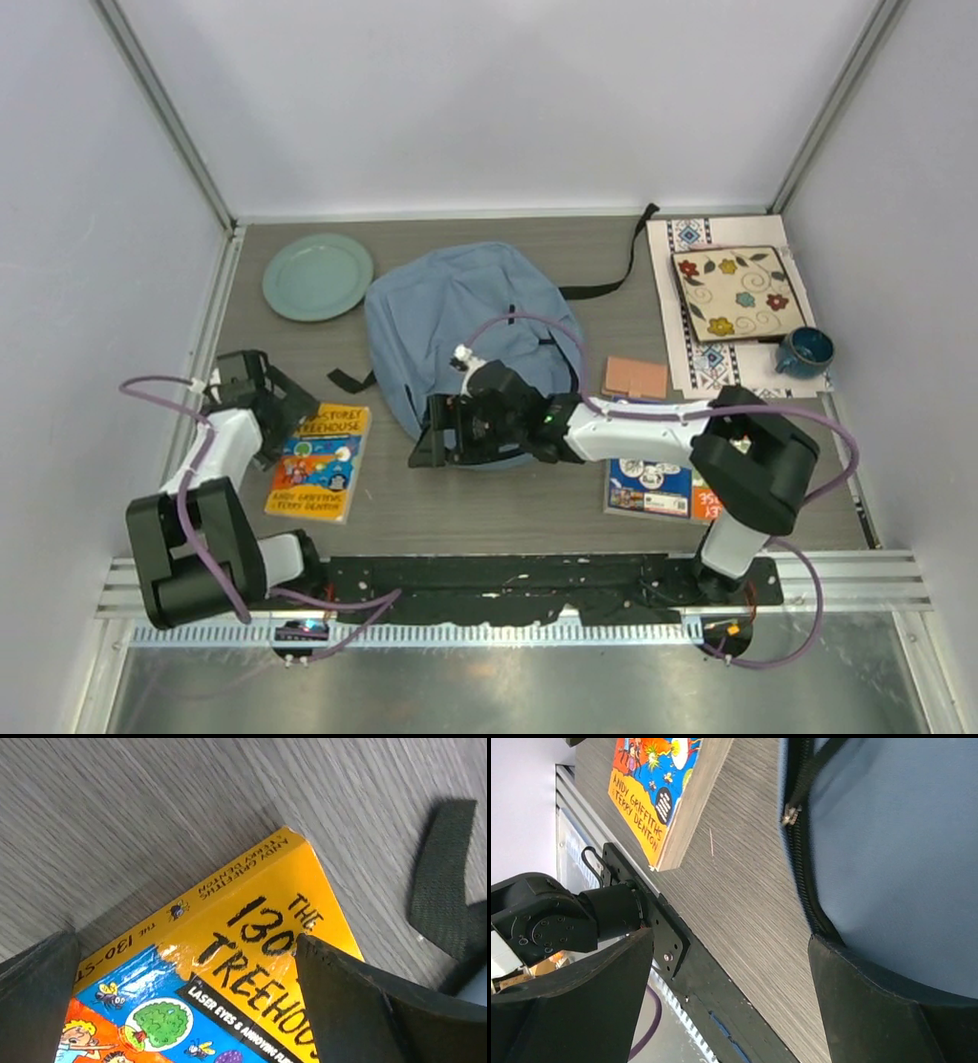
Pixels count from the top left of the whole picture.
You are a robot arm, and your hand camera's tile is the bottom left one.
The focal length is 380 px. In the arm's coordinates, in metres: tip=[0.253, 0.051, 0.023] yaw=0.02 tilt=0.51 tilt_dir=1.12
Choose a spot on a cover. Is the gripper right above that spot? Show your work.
Cover: pixel (204, 1015)
Where the gripper would land: (186, 938)
Offset right in the picture ≈ 0.004 m
Offset up in the picture ≈ -0.031 m
Picture right, in the arm's axes = (cos(yaw), sin(yaw)) = (cos(0.02), sin(0.02)) = (1.000, 0.020)
Picture up, in the arm's axes = (-sin(yaw), cos(yaw)) = (-0.020, 1.000)
Move = offset right × picture right + offset up × picture up = 0.004 × (1.000, 0.020) + (-0.031) × (-0.020, 1.000) = (0.005, -0.031) m
New position = tip + move = (0.253, 0.051) + (0.005, -0.031) = (0.258, 0.020) m
Length of the move = √(0.005² + (-0.031)²) = 0.031 m
Lined up (within 0.02 m)? 0.031 ≥ 0.02, so no
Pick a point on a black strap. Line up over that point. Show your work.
Black strap: pixel (442, 872)
Where the gripper would land: (186, 938)
Offset right in the picture ≈ 0.121 m
Offset up in the picture ≈ 0.017 m
Picture right, in the arm's axes = (cos(yaw), sin(yaw)) = (cos(0.02), sin(0.02)) = (1.000, 0.020)
Picture up, in the arm's axes = (-sin(yaw), cos(yaw)) = (-0.020, 1.000)
Move = offset right × picture right + offset up × picture up = 0.121 × (1.000, 0.020) + 0.017 × (-0.020, 1.000) = (0.121, 0.019) m
New position = tip + move = (0.253, 0.051) + (0.121, 0.019) = (0.374, 0.070) m
Length of the move = √(0.121² + 0.019²) = 0.122 m
Lined up already (within 0.02 m)? 0.122 ≥ 0.02, so no
